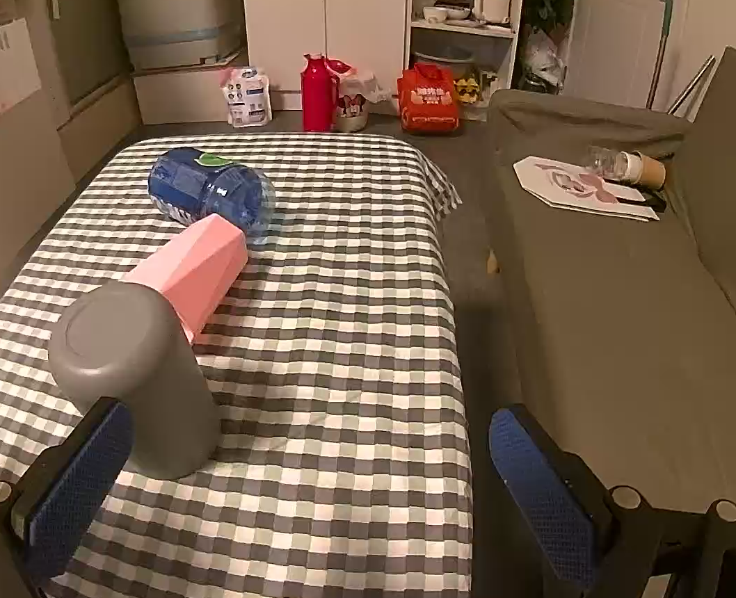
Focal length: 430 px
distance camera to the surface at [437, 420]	10.1 in
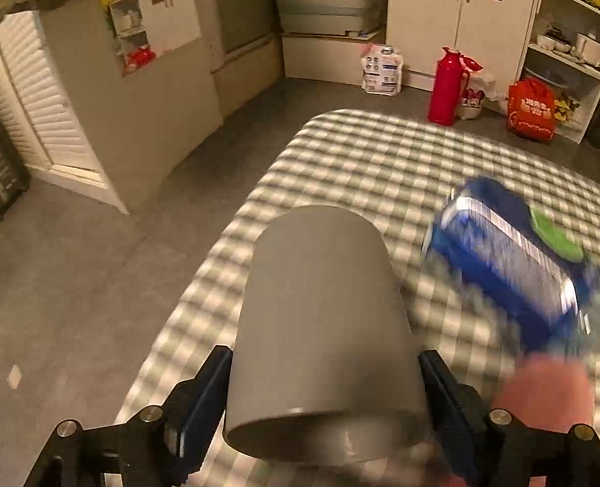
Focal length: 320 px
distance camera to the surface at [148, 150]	40.4 in
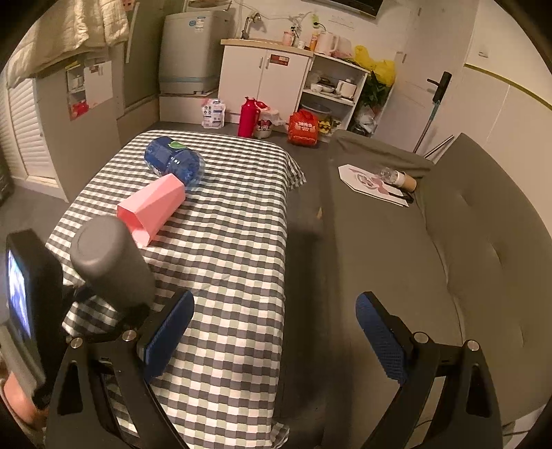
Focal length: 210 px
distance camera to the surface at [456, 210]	24.4 in
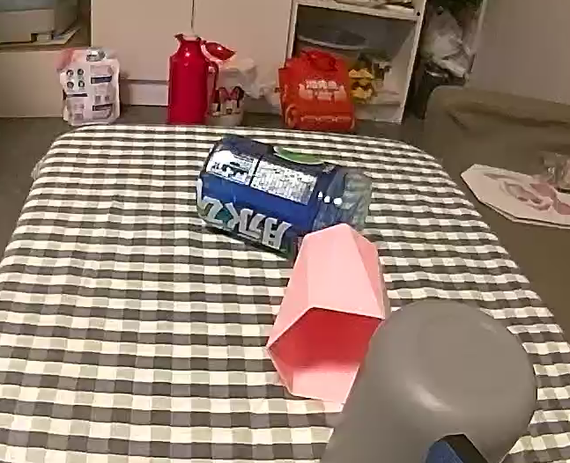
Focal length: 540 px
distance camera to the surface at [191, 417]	10.2 in
